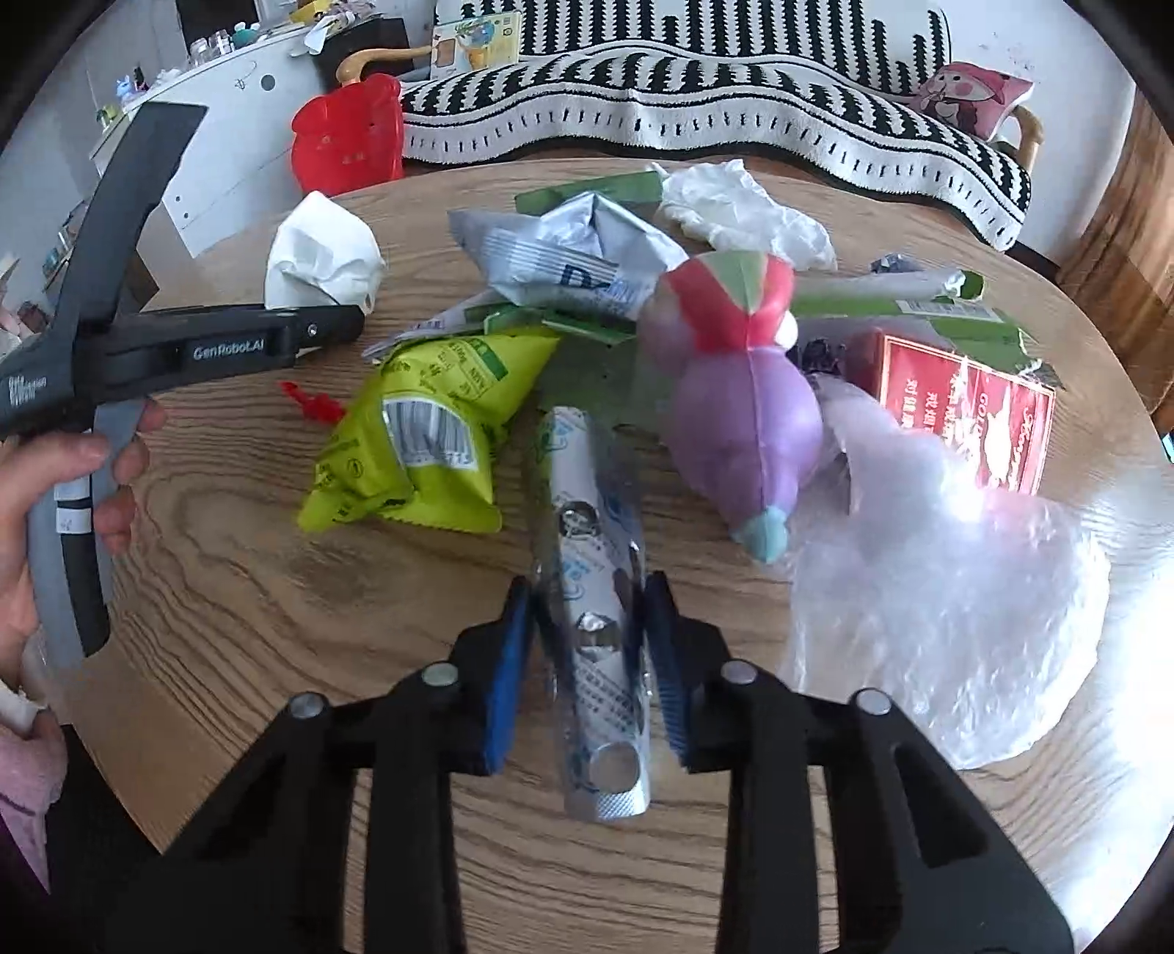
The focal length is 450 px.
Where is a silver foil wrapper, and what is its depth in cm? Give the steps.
Location: (585, 514)
Endpoints: (539, 617), (634, 610)
Apparent span = √((634 − 539)² + (617 − 610)²) = 95 px
True span ≈ 2.3 cm
Depth = focal length × true span ÷ apparent span = 450 × 2.3 ÷ 95 = 10.9 cm
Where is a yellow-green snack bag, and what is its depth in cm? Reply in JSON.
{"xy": [417, 439], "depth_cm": 10.9}
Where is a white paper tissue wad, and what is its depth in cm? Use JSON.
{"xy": [323, 256], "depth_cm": 16.9}
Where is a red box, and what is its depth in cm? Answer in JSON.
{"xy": [931, 392], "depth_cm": 10.2}
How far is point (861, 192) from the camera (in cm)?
63.4
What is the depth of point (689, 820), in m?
0.09
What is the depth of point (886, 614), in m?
0.08
